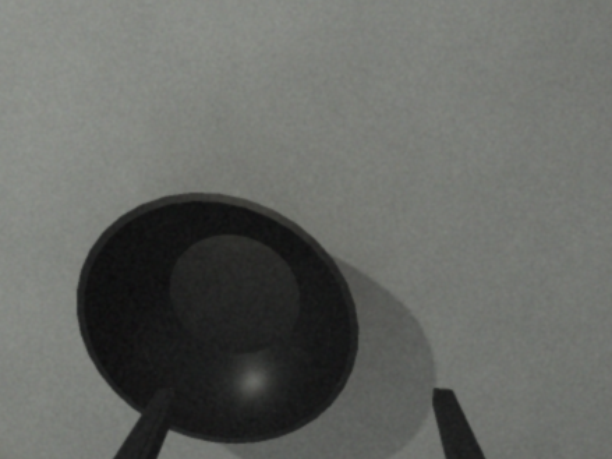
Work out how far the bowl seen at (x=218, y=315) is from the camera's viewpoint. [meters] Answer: 0.235 m from the camera.
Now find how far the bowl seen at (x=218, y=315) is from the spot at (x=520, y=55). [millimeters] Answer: Straight line: 158 mm.
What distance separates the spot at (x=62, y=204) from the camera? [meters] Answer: I'd estimate 0.231 m.
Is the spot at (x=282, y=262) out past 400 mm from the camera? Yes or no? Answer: No
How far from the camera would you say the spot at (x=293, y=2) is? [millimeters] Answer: It's roughly 194 mm from the lens.
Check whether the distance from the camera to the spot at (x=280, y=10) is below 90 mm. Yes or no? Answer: No
